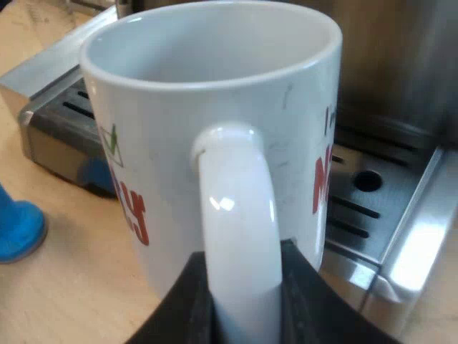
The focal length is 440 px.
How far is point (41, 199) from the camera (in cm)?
35.9
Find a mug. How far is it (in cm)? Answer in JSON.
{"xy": [214, 107], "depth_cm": 11.1}
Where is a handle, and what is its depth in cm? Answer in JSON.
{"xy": [240, 236], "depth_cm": 9.0}
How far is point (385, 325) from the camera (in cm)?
23.8
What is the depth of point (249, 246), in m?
0.090
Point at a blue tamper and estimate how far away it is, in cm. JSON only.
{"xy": [18, 229], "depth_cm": 31.9}
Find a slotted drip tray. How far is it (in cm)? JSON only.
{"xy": [373, 207], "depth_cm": 26.1}
